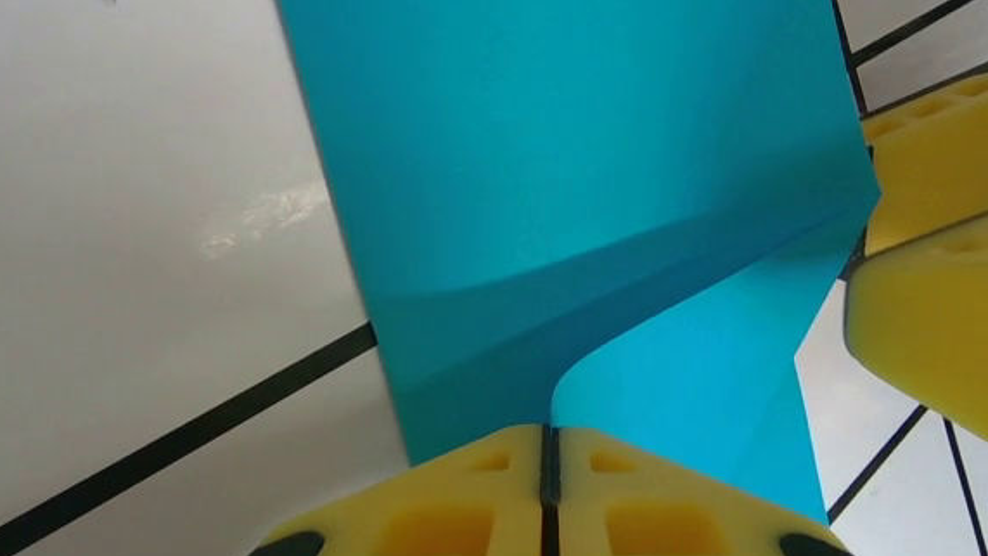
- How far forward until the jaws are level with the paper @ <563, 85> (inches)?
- 2.1 in along the approach axis.
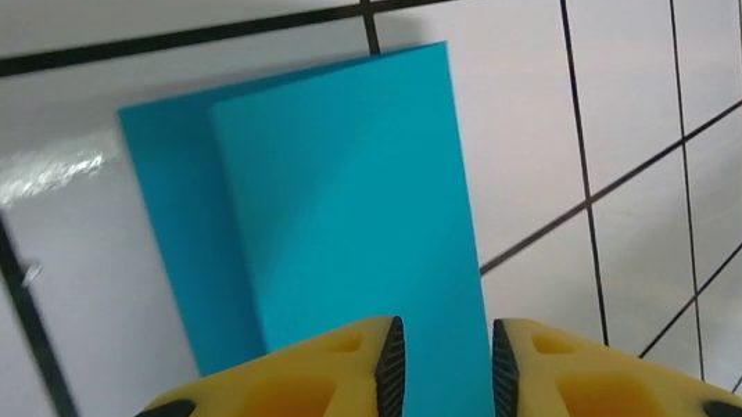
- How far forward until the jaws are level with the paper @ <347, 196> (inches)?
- 1.7 in along the approach axis.
